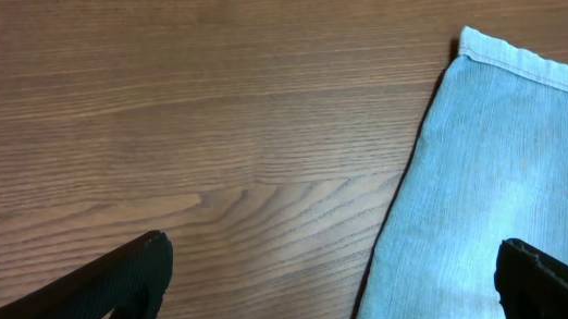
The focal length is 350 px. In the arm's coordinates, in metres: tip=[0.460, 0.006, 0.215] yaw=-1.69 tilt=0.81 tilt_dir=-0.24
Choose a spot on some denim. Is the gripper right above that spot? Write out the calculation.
Denim: at (520, 174)
Where the gripper would land: (302, 253)
Offset right in the picture ≈ 0.213 m
Offset up in the picture ≈ 0.076 m
Picture right, in the arm's axes = (cos(yaw), sin(yaw)) = (cos(-1.69), sin(-1.69)) = (-0.119, -0.993)
Picture up, in the arm's axes = (-sin(yaw), cos(yaw)) = (0.993, -0.119)
Move = offset right · picture right + offset up · picture up = 0.213 · (-0.119, -0.993) + 0.076 · (0.993, -0.119) = (0.050, -0.221) m
Goal = tip + move = (0.460, 0.006) + (0.050, -0.221) = (0.510, -0.215) m
Length of the move = √(0.050² + (-0.221)²) = 0.227 m
Lined up (within 0.02 m)? 0.227 ≥ 0.02, so no
